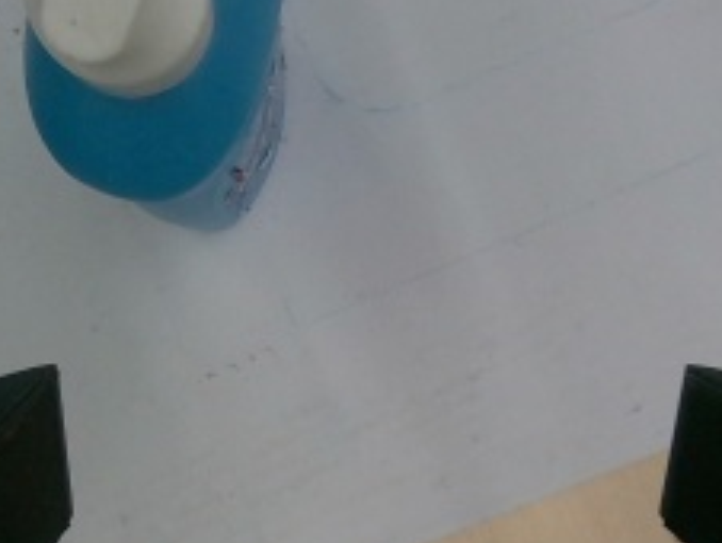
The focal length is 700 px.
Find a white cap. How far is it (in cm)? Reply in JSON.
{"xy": [119, 23], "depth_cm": 12.3}
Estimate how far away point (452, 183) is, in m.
0.31
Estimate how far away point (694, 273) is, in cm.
32.3
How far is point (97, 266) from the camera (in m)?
0.32
